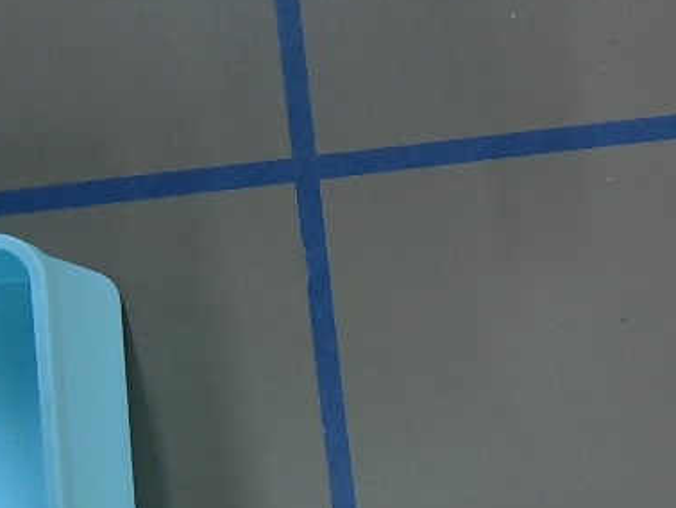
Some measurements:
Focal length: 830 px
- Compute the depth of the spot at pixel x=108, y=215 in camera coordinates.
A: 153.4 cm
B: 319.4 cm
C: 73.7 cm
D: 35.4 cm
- D
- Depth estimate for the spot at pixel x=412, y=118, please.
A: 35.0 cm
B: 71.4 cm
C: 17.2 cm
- A
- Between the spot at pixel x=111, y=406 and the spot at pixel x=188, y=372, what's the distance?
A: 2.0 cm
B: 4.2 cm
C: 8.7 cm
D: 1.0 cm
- B
